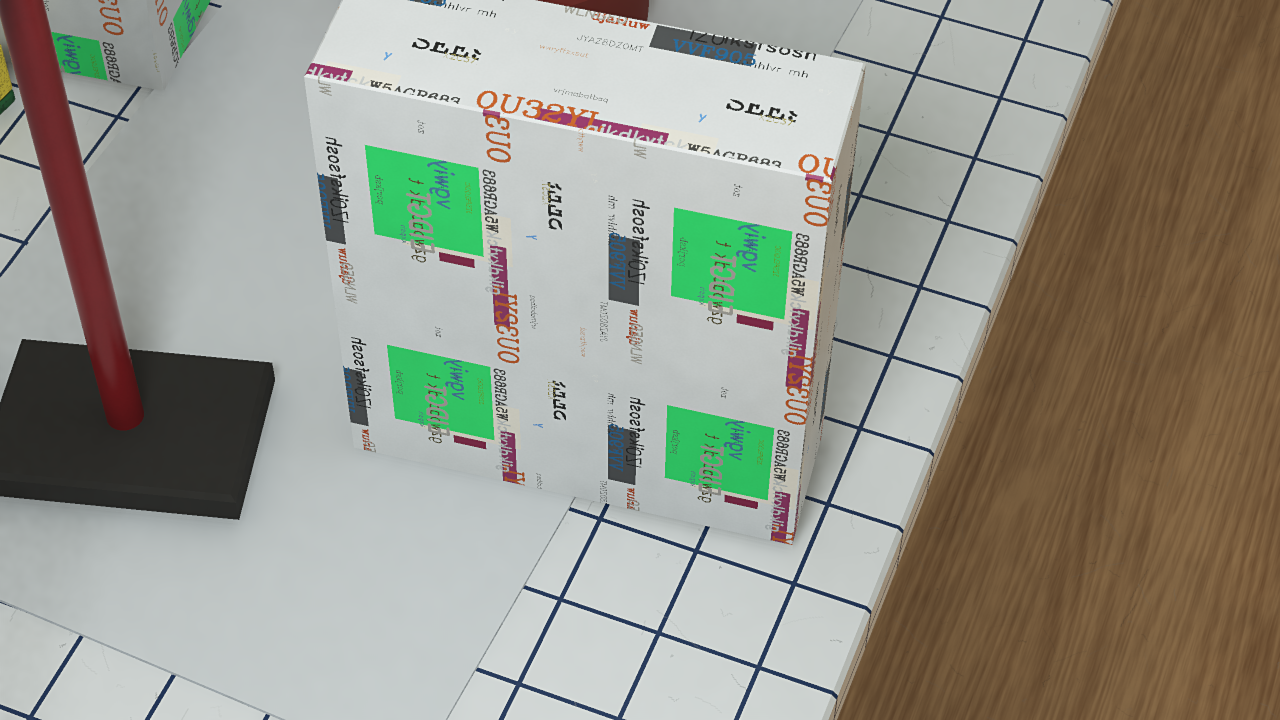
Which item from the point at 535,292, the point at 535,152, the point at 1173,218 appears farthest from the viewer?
the point at 1173,218

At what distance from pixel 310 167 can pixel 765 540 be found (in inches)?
10.30

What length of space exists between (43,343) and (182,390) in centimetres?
6.0

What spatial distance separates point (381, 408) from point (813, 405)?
0.162 m

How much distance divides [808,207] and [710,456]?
0.470ft

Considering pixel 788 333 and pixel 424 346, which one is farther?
pixel 424 346

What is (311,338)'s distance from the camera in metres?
0.961

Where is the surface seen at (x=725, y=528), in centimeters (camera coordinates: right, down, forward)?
(3.2, 6.3, 90.5)

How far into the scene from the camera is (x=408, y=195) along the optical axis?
804 millimetres

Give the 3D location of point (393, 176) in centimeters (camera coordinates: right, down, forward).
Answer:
(-8.1, -6.0, 79.8)

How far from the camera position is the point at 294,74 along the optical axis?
1.052m

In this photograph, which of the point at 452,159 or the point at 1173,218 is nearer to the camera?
the point at 452,159

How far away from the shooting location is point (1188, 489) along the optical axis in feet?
5.886

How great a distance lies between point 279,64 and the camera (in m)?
1.056

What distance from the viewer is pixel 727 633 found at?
34.68 inches

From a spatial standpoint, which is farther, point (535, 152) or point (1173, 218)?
point (1173, 218)

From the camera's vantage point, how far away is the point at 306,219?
3.282 feet

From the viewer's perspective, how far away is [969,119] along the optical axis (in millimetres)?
1043

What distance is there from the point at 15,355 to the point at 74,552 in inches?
3.91

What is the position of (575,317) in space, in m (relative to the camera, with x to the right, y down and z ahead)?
(-0.022, -0.014, 0.831)

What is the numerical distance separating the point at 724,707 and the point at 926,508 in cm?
93.6

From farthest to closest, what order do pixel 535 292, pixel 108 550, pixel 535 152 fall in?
pixel 108 550 → pixel 535 292 → pixel 535 152

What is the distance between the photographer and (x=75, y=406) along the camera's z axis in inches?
36.23
